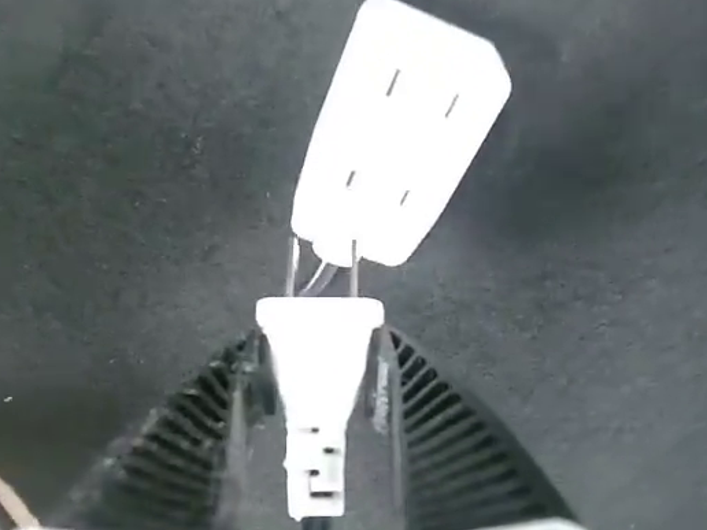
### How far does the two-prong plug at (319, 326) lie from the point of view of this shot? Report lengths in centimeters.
13 centimeters

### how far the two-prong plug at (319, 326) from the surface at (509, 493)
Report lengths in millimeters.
56 millimeters

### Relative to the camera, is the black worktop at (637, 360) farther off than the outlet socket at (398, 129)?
yes

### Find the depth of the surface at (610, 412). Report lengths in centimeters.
20 centimeters

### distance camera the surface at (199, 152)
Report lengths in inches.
6 inches

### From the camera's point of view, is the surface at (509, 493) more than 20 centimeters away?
no

